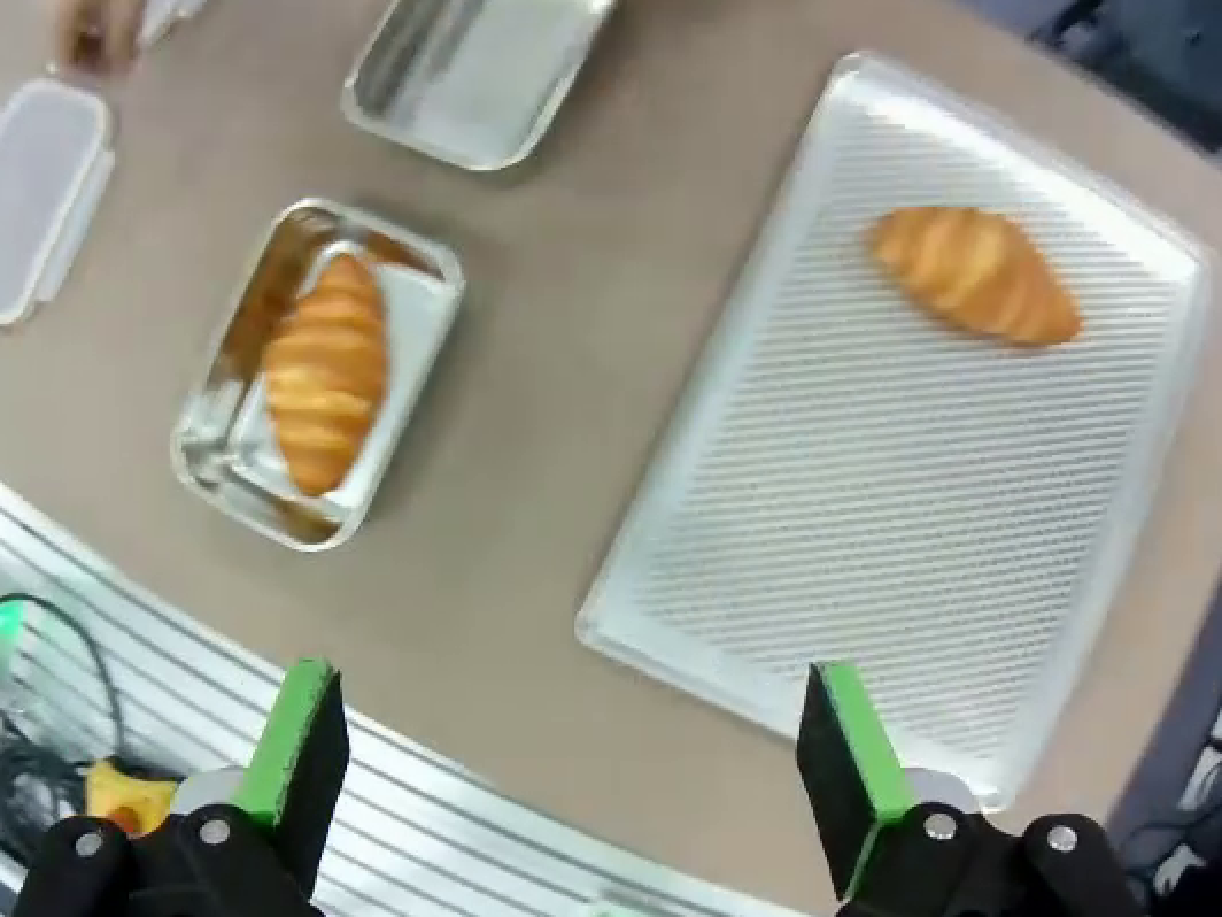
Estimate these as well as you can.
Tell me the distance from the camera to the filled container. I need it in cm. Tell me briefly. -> Roughly 46.8 centimetres from the viewpoint.
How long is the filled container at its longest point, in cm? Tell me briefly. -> It's 19.1 centimetres long.
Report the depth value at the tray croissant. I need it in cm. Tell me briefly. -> It's roughly 43.2 centimetres from the lens.
